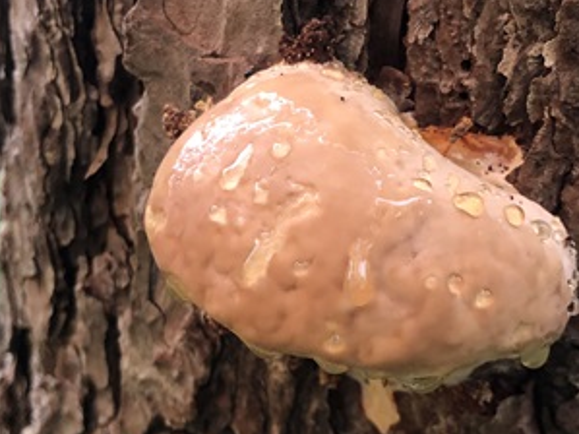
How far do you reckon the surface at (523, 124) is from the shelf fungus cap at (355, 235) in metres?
0.076 m.
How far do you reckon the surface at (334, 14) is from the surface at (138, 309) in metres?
0.121 m.
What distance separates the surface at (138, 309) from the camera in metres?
0.406 m.
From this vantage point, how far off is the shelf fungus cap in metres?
0.295 m.
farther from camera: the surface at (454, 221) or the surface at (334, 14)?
The surface at (334, 14).
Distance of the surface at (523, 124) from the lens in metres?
0.345 m.
